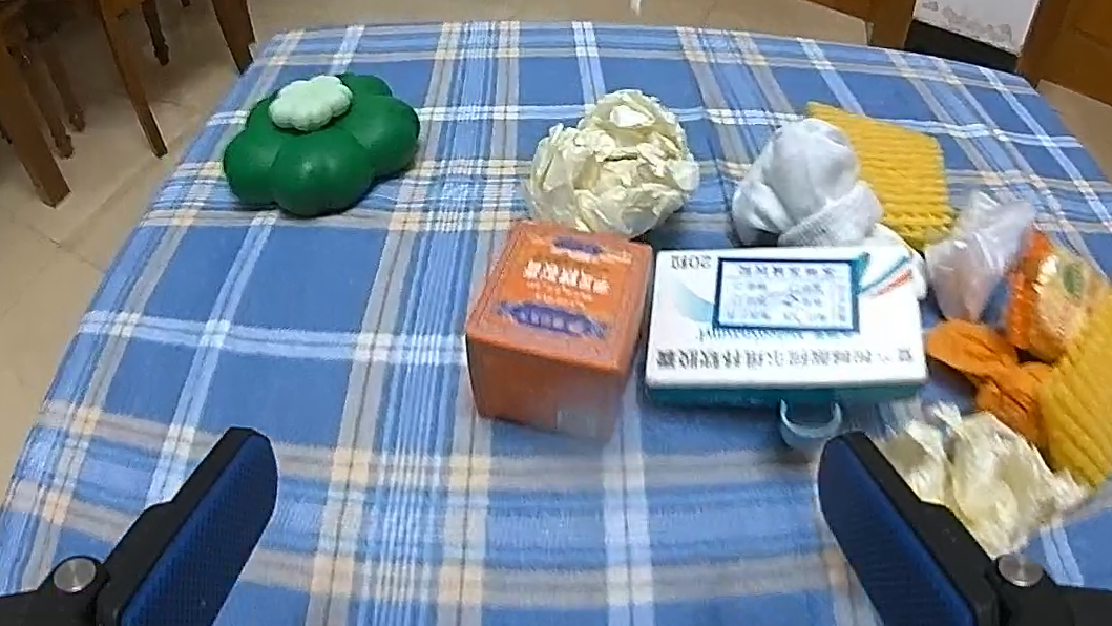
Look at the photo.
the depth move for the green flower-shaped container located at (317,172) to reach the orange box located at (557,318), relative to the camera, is closer
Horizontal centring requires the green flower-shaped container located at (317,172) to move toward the right.
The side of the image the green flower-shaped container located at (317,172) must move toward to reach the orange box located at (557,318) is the right.
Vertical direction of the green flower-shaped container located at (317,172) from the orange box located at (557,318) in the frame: up
